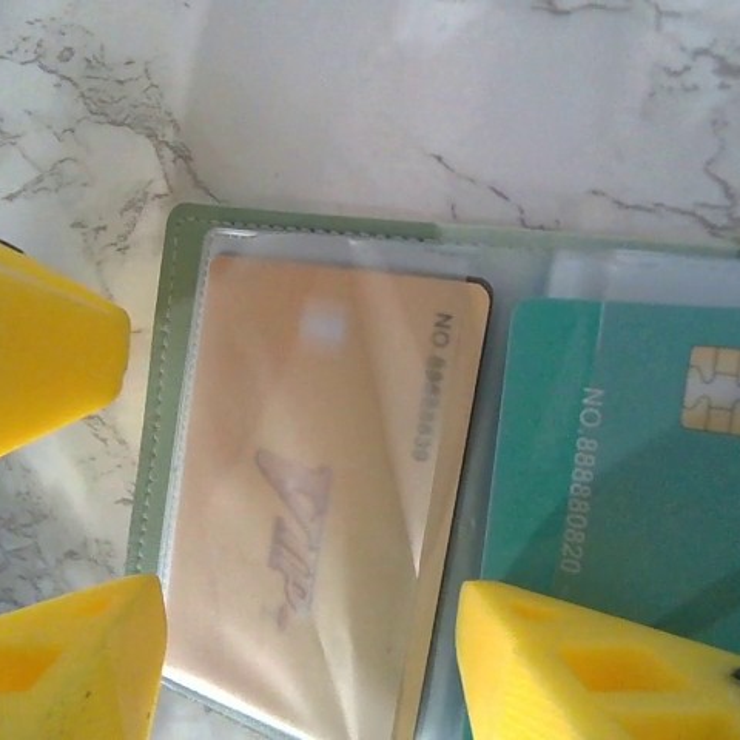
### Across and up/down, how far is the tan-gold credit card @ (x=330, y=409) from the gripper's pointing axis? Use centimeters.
0.3 cm to the right, 2.1 cm up

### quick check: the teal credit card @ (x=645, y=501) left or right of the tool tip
right

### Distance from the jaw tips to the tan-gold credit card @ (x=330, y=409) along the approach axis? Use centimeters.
roughly 2.6 cm

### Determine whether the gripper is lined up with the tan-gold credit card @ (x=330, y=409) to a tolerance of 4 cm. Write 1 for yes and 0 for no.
1

